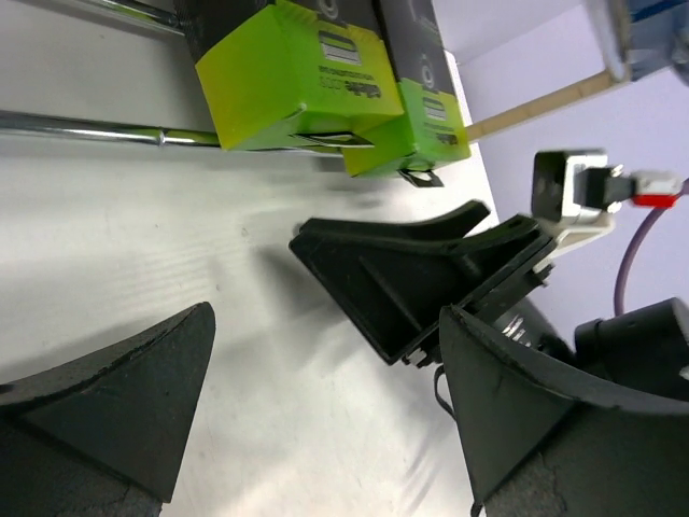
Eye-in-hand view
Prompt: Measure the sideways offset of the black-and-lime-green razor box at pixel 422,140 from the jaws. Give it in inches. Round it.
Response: 2 inches right

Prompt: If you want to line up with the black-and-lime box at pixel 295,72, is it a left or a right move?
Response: Left

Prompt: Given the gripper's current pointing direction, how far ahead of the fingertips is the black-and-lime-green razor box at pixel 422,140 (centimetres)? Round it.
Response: ~15 centimetres

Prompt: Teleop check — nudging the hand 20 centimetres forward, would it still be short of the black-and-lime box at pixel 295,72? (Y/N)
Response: N

